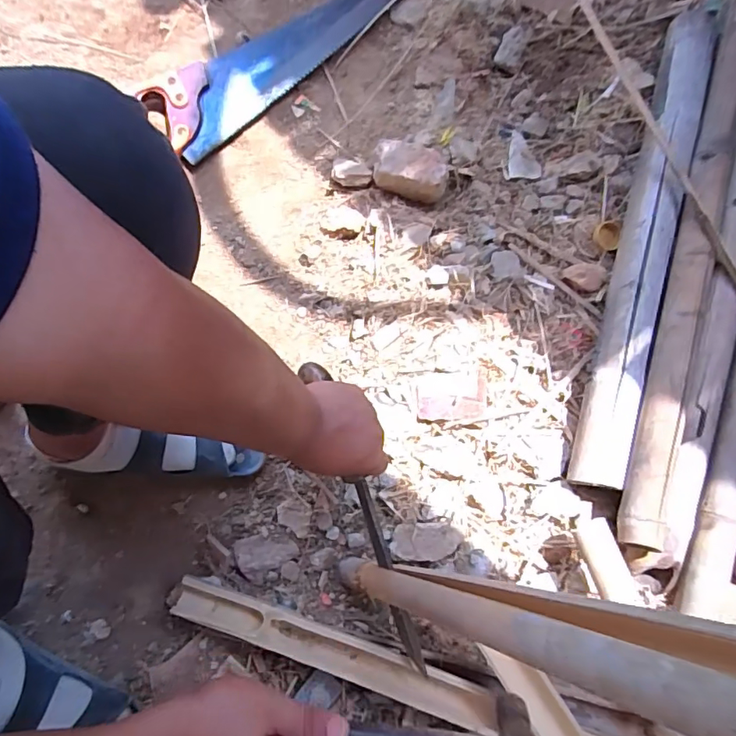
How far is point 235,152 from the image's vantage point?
2.451 ft

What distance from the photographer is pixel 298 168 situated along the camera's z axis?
2.492 ft

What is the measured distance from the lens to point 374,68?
0.829 meters

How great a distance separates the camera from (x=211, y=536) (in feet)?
1.977

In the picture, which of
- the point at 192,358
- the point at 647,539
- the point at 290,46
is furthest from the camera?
the point at 290,46

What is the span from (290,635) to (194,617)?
4.20 inches

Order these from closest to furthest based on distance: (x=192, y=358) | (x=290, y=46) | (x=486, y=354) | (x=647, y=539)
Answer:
(x=192, y=358), (x=647, y=539), (x=486, y=354), (x=290, y=46)

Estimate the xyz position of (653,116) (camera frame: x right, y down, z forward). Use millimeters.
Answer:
(390, -348, 782)

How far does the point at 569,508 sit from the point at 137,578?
525 mm

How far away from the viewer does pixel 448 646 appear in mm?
580

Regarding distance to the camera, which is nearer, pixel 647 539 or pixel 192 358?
pixel 192 358

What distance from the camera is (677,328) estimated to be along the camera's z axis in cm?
66.9

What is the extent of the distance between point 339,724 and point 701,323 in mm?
609

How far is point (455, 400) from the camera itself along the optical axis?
25.84 inches

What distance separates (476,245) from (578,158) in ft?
0.745

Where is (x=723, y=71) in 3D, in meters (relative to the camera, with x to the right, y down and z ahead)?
(0.501, -0.422, 0.819)

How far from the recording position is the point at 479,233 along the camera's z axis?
2.483ft

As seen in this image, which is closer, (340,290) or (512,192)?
(340,290)

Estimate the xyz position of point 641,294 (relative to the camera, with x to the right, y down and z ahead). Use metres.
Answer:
(0.331, -0.089, 0.680)

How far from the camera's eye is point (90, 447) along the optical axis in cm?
50.1

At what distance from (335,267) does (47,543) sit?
51.1cm

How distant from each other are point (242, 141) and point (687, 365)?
656 mm

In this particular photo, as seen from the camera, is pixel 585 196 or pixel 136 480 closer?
pixel 136 480
